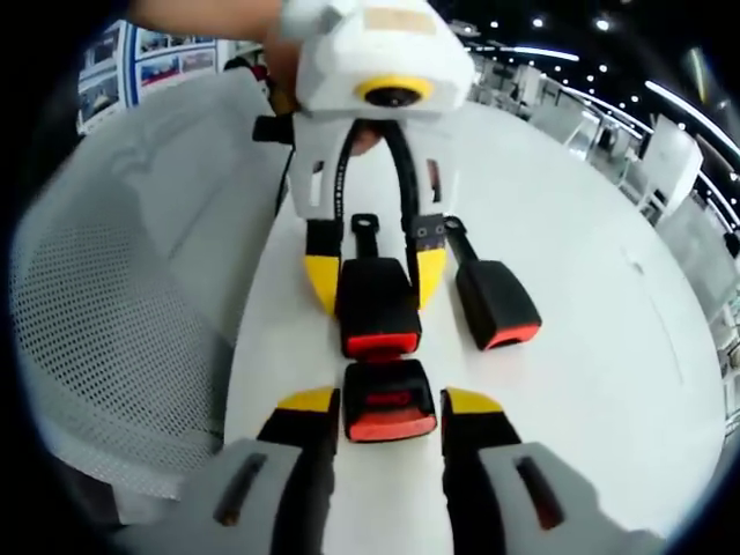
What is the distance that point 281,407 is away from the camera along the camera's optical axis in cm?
8.0

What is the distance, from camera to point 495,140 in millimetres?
556

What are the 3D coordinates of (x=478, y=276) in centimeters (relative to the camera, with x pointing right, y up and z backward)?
(7.7, 0.5, -17.8)

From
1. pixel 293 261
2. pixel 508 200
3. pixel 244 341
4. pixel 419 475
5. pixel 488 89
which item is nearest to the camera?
pixel 419 475

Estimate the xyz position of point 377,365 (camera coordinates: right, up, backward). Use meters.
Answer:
(0.000, -0.047, -0.134)

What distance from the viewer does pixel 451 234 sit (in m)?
0.24

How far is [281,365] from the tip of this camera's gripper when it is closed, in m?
0.07

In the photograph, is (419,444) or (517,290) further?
(517,290)

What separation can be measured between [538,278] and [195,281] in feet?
1.06

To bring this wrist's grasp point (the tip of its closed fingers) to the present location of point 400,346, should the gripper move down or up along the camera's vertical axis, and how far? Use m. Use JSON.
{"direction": "up", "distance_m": 0.023}

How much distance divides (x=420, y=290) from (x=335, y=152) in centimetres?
10.4

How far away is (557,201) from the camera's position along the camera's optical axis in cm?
35.4

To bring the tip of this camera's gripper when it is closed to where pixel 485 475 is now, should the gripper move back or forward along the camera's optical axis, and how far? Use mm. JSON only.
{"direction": "back", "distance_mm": 79}

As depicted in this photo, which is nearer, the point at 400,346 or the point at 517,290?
the point at 400,346

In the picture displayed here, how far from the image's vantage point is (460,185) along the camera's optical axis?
1.071ft

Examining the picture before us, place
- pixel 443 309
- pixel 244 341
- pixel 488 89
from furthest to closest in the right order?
pixel 488 89 > pixel 443 309 > pixel 244 341

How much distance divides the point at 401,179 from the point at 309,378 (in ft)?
0.46

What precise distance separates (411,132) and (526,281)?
18.3 cm

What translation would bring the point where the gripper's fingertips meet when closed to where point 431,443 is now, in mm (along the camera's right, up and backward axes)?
(29, -38, 0)

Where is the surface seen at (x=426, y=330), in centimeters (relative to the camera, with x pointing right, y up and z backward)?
(3.5, -3.5, -17.7)

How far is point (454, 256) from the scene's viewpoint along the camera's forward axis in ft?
0.75

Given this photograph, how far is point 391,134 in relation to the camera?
0.13m

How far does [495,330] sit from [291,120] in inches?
7.47

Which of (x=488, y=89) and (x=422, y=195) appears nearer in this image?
(x=422, y=195)

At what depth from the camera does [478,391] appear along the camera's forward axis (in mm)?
148

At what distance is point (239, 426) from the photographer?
0.395 ft

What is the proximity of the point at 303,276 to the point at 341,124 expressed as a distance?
0.13 metres
